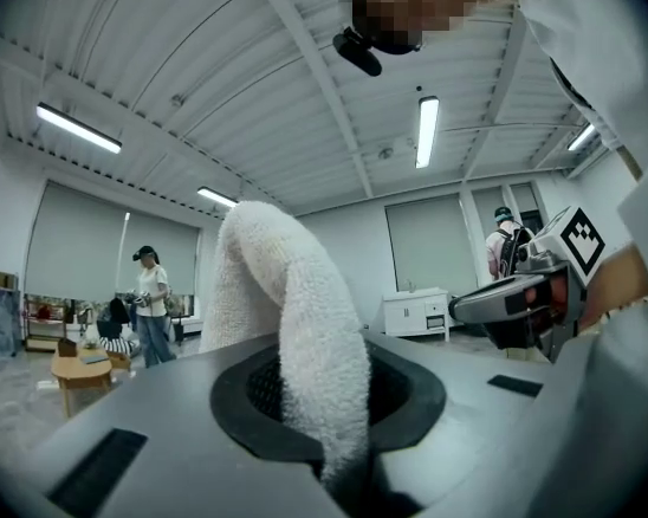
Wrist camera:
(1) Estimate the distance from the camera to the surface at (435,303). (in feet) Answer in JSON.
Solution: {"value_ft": 9.0}
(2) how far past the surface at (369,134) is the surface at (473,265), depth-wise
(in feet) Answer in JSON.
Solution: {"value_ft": 3.5}
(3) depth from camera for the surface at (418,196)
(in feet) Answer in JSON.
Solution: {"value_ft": 11.8}
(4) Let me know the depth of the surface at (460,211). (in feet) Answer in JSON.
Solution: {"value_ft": 10.9}
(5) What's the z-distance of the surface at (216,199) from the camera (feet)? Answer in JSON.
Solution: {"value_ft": 9.1}
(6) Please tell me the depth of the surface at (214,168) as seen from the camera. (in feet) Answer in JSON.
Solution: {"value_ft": 7.8}
